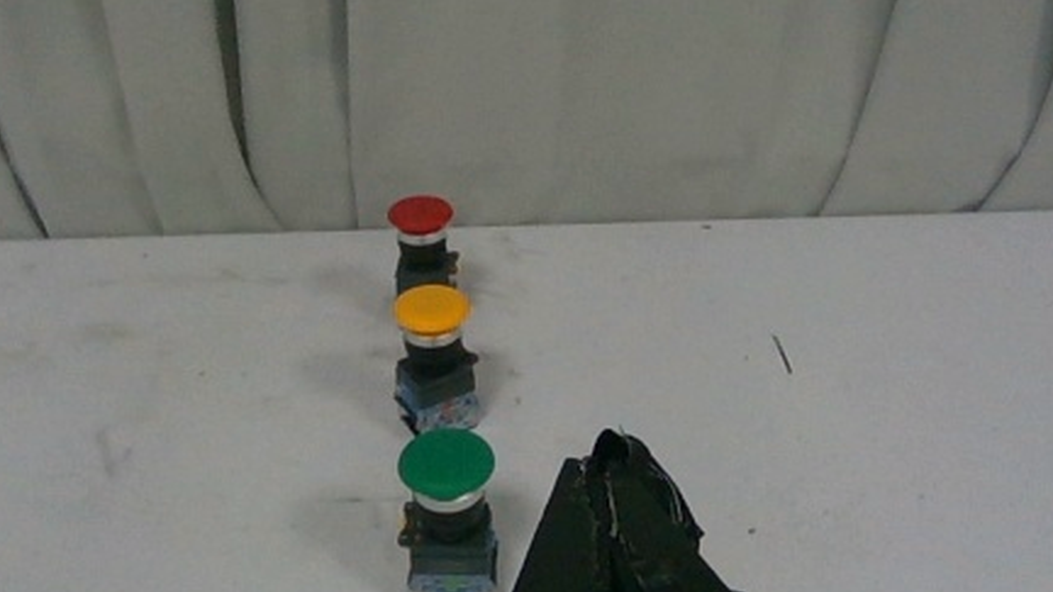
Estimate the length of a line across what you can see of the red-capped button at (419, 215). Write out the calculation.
Actual span: about 3.7 cm
Edges: (388, 215), (452, 215)
Span in pixels = 452 - 388 = 64 px
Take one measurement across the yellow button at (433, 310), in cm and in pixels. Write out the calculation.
Actual span: about 3.6 cm
Edges: (396, 310), (469, 310)
Span in pixels = 469 - 396 = 73 px
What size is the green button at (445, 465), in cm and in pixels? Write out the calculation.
Actual span: about 3.6 cm
Edges: (400, 465), (493, 465)
Span in pixels = 493 - 400 = 93 px
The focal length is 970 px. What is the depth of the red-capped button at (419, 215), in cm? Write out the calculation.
Depth = focal length * actual span / span in pixels = 970 * 3.7 / 64 = 56.1 cm
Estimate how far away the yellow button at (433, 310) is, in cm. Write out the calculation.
Depth = focal length * actual span / span in pixels = 970 * 3.6 / 73 = 47.8 cm
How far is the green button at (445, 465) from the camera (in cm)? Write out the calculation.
Depth = focal length * actual span / span in pixels = 970 * 3.6 / 93 = 37.5 cm
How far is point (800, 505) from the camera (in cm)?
45.6
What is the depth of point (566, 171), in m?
0.666
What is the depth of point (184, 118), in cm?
63.0
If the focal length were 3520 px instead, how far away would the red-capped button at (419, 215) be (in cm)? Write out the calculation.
Depth = focal length * actual span / span in pixels = 3520 * 3.7 / 64 = 203.5 cm
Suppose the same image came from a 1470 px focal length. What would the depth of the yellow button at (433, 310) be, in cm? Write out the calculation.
Depth = focal length * actual span / span in pixels = 1470 * 3.6 / 73 = 72.5 cm
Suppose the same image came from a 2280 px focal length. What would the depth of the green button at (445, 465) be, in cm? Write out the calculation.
Depth = focal length * actual span / span in pixels = 2280 * 3.6 / 93 = 88.3 cm
